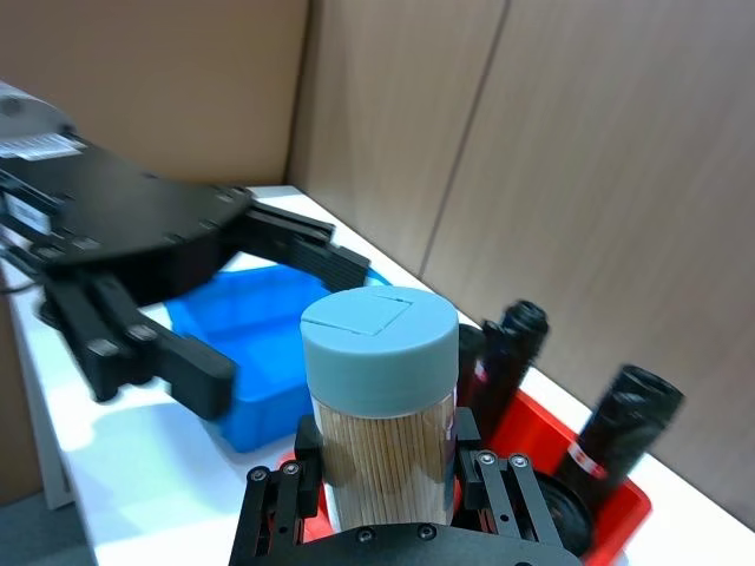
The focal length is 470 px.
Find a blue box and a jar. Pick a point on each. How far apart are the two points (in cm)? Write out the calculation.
Blue box: pixel (244, 313), depth ≈ 51.2 cm
Jar: pixel (381, 344), depth ≈ 11.9 cm
Offset in the image plane ≈ 14.6 cm
Depth offset = 51.2 - 11.9 = 39.3 cm
Distance = √(offset in the image plane² + depth offset²) = √(14.6² + 39.3²) = 41.9 cm
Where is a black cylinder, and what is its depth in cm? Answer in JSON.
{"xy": [638, 406], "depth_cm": 31.1}
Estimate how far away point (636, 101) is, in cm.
46.3
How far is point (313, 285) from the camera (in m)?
0.56
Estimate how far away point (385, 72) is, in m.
0.70
